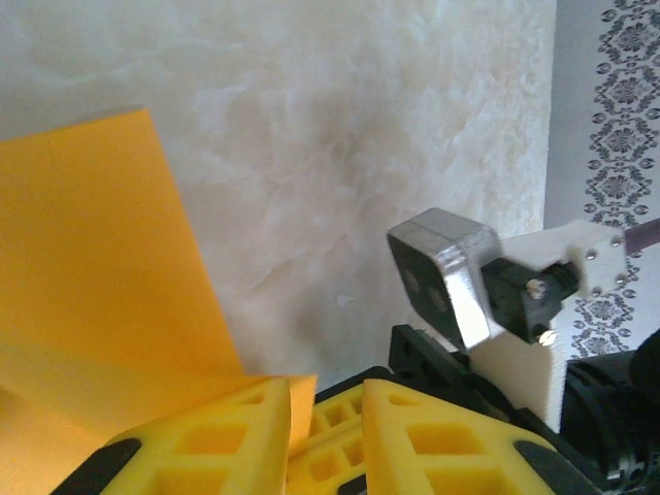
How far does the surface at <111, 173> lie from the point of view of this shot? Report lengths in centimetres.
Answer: About 10.2 centimetres
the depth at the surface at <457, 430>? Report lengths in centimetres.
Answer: About 7.0 centimetres
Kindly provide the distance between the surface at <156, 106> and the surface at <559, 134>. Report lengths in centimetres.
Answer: About 58.5 centimetres
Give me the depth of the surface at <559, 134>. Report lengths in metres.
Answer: About 0.548 metres
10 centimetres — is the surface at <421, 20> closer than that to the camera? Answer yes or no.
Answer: No
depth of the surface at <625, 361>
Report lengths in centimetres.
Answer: About 18.8 centimetres
